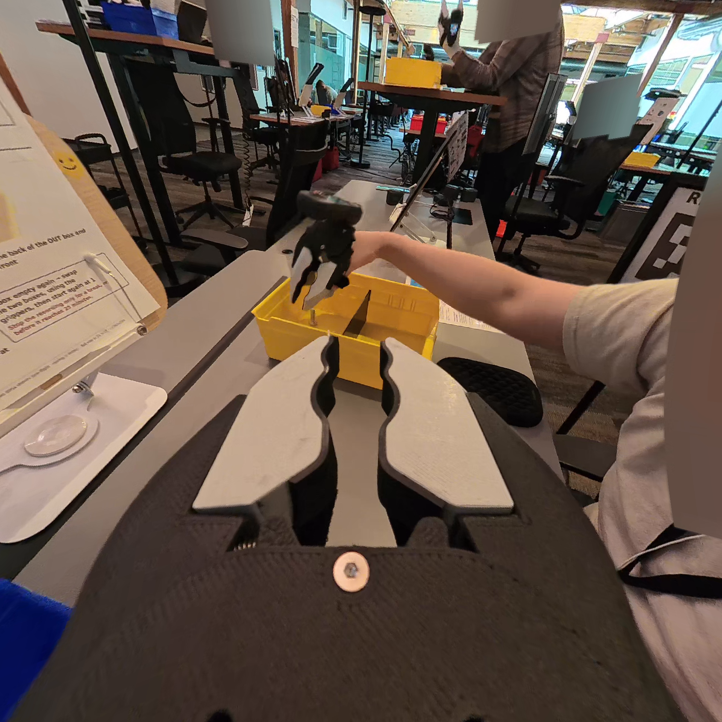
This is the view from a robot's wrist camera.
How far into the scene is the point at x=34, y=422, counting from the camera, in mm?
406 millimeters

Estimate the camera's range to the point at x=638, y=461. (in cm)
35.3 centimeters

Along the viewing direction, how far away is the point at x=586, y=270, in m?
2.834 meters

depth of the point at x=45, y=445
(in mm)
379 millimeters

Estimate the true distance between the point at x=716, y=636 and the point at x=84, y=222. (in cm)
73.3 centimeters

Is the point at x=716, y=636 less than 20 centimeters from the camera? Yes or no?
no

